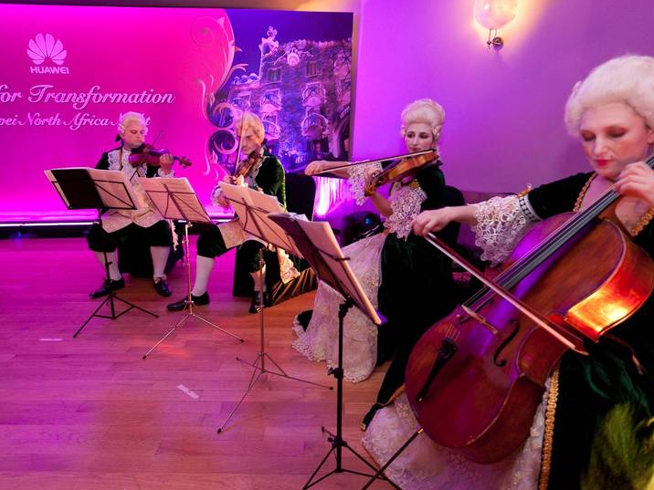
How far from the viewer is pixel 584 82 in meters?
1.47

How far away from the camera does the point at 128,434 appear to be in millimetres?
2109

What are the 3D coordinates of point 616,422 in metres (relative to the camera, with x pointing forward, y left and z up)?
(1.25, -0.78, -0.48)

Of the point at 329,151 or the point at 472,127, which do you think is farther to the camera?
the point at 329,151

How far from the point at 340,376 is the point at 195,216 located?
1663 mm

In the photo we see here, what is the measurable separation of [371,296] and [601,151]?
1495 millimetres

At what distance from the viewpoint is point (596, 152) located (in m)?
1.41

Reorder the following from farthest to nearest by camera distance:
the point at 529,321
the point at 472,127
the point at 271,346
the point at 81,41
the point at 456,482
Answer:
1. the point at 81,41
2. the point at 472,127
3. the point at 271,346
4. the point at 456,482
5. the point at 529,321

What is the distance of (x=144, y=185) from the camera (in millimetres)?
2905

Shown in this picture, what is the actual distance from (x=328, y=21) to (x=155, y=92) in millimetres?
2493

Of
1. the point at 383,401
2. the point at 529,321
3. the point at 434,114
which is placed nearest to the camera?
the point at 529,321

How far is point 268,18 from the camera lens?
5.72 m

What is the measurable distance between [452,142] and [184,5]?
4158 mm

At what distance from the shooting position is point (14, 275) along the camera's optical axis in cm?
431

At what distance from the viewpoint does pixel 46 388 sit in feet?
8.08

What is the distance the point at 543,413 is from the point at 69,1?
703 centimetres

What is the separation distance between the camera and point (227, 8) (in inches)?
226

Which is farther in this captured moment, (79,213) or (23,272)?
(79,213)

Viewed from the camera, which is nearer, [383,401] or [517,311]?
[517,311]

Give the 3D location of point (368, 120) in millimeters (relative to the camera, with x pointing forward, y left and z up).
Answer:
(5308, -489, 1492)

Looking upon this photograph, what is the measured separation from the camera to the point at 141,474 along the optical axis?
1873 mm

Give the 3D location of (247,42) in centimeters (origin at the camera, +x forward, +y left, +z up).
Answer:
(580, 106, 271)

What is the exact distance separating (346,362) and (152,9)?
17.4 feet
